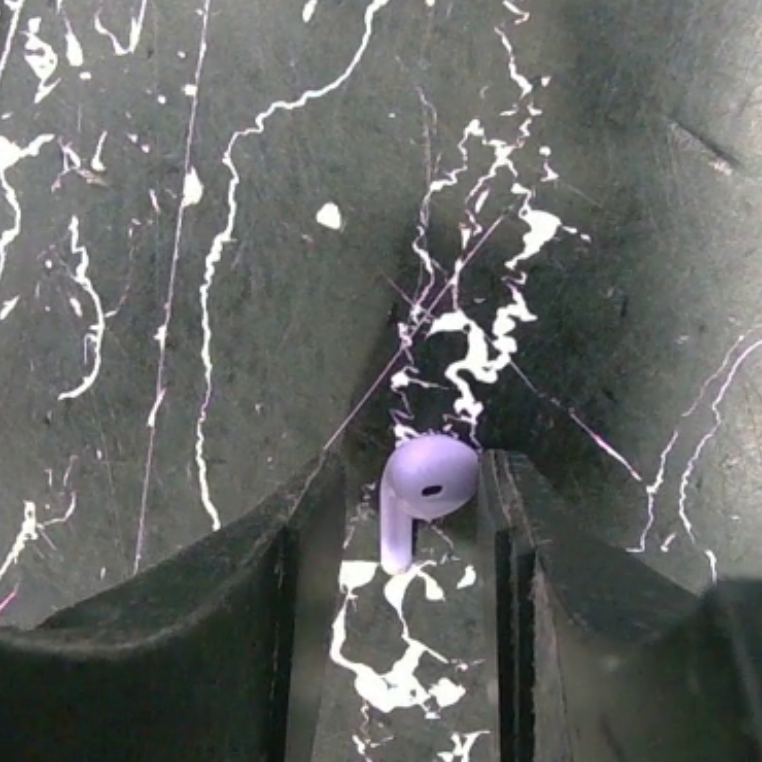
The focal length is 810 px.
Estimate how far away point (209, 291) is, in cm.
15.4
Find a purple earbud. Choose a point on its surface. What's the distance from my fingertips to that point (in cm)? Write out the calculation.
Where the fingertips would meet: pixel (410, 465), depth ≈ 14.9 cm
Purple earbud: pixel (427, 480), depth ≈ 14.8 cm
Forward = object depth − fingertip depth = 14.8 − 14.9 = -0.1 cm
Right of the fingertips ≈ 0.3 cm
Down from the fingertips ≈ 0.3 cm
Total distance = √(forward² + right² + down²) = √((-0.1)² + 0.3² + 0.3²) = 0.4 cm
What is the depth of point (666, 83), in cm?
12.3
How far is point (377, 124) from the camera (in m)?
0.14
